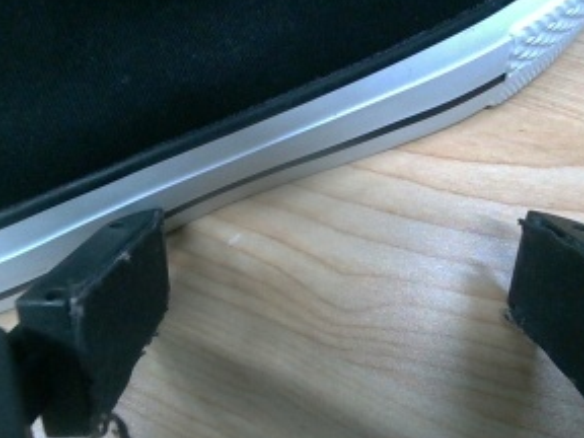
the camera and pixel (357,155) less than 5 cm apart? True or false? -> False
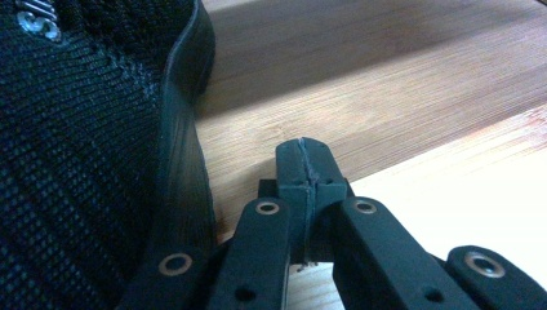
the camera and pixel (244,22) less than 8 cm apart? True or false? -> False
